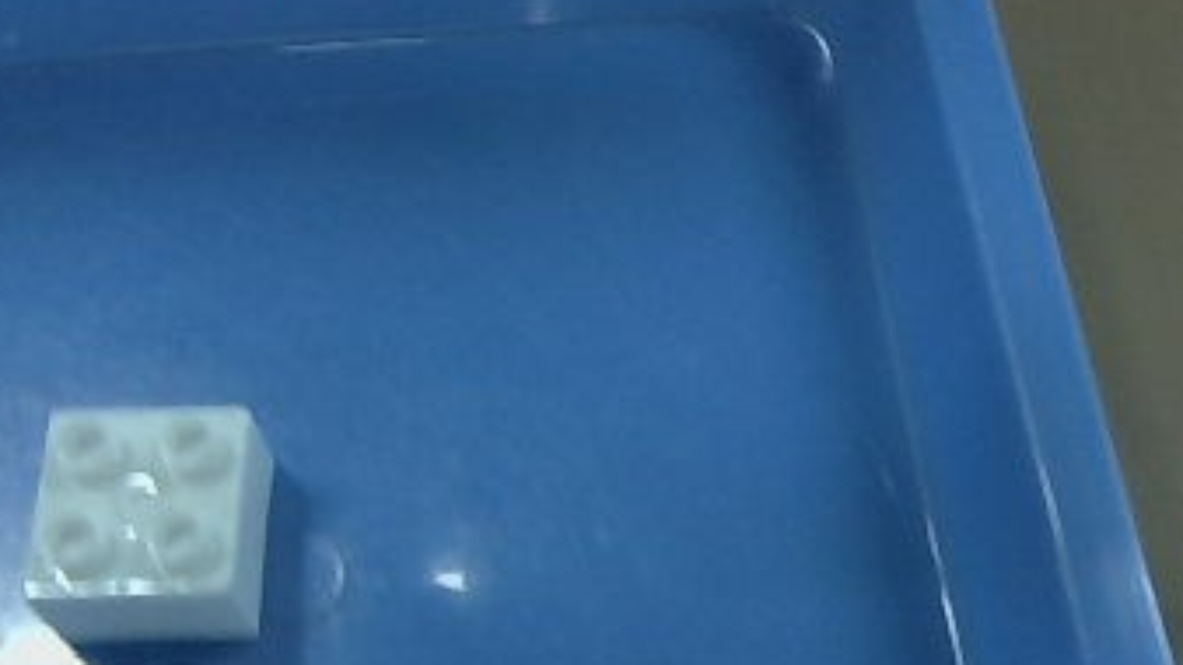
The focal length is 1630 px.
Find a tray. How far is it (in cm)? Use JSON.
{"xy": [579, 176], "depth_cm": 31.4}
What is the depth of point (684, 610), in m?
0.272
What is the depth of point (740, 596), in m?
0.274
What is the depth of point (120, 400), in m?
0.286
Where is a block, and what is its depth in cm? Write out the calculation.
Position in the image: (152, 491)
Edges: (33, 525), (264, 525)
Span in the image = 264 - 33 = 231 px
Actual span ≈ 3.4 cm
Distance from the camera = focal length × actual span / span in the image = 1630 × 3.4 / 231 = 24.0 cm
